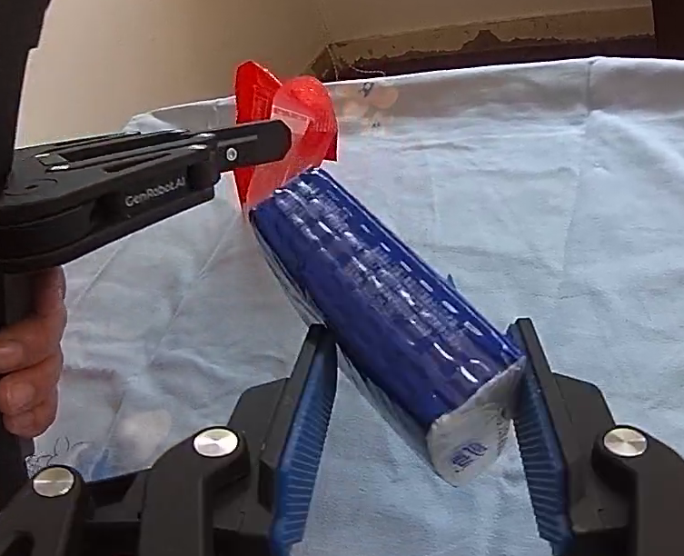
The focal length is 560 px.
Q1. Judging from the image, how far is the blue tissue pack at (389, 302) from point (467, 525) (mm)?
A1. About 104 millimeters.

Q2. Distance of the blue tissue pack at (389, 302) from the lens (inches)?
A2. About 4.3 inches.

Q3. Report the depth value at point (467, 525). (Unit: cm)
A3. About 17.1 centimeters.

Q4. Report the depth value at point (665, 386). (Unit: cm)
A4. About 17.0 centimeters.

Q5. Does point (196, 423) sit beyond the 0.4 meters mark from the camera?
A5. No.

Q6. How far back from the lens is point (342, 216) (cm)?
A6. About 12.8 centimeters.

